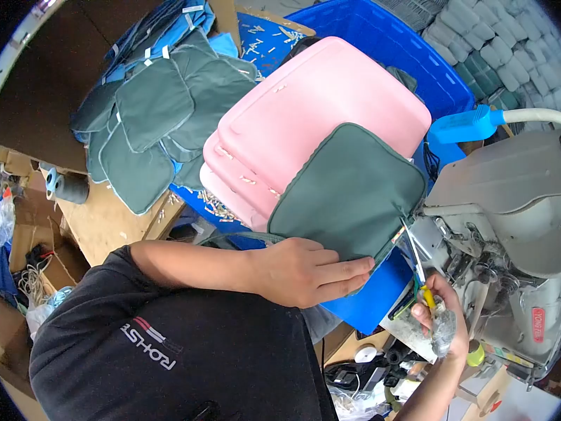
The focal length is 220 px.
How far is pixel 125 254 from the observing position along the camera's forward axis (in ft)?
0.838

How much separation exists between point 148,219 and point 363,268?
1.508 feet

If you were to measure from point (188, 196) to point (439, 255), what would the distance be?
484 millimetres

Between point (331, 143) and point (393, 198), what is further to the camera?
point (331, 143)

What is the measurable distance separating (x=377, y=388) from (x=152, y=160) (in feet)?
3.785

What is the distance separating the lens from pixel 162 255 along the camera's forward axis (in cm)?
26.4

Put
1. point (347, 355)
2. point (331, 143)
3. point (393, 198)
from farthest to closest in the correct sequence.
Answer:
1. point (347, 355)
2. point (331, 143)
3. point (393, 198)

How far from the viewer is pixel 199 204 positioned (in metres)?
0.427

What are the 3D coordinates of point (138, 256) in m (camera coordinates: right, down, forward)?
(-0.208, 0.065, 0.259)

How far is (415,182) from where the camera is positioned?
0.263m

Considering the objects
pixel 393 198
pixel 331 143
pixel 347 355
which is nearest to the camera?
pixel 393 198

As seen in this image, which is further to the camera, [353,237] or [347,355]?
[347,355]

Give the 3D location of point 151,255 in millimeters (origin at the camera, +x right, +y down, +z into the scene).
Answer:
(-183, 62, 262)

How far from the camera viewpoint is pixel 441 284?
23.6cm

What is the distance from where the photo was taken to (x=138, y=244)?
27.4cm

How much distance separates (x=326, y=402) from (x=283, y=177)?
36.1 centimetres

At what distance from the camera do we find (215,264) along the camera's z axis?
0.849 ft

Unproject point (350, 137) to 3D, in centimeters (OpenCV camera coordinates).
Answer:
(10.1, -10.7, 28.8)

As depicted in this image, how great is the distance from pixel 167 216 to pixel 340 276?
1.373 feet

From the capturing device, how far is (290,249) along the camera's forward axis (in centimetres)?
22.2

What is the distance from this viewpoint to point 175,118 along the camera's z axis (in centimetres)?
37.8

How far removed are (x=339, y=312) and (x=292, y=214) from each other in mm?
270
